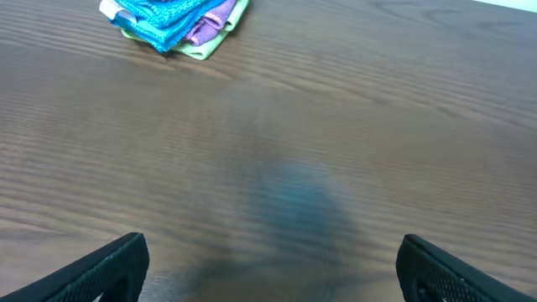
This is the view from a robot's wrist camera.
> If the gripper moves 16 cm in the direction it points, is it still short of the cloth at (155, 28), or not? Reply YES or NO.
YES.
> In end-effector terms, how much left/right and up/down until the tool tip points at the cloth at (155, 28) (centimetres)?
About 11.0 cm left and 6.5 cm up.
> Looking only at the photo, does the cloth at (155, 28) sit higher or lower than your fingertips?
The cloth at (155, 28) is higher in the photo.
